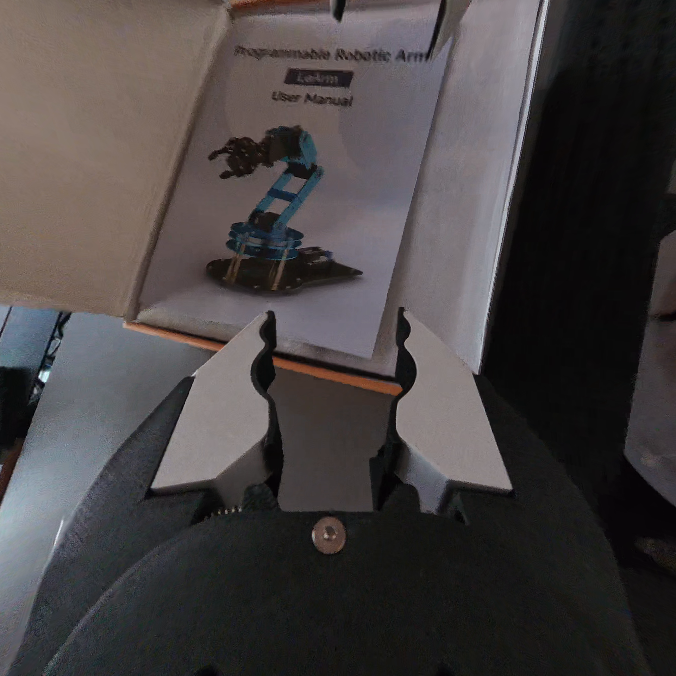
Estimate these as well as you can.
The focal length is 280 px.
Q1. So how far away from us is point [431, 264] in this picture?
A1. 8.1 in

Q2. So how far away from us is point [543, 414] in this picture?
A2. 8.7 in

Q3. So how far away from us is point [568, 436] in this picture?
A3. 8.4 in

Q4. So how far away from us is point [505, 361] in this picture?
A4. 9.2 in

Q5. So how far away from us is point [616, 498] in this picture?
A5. 13.5 in

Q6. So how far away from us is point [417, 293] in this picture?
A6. 8.0 in

